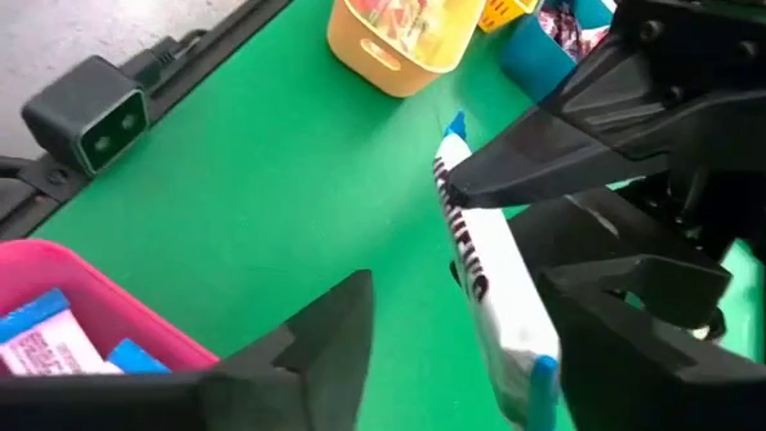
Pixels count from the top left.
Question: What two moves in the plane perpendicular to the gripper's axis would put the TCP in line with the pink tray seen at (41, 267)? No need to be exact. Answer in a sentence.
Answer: You'd move 172 mm to the left and 27 mm down.

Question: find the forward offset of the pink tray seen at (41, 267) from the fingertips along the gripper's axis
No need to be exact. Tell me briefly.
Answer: 66 mm more.

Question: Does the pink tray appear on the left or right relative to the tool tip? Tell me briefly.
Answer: left

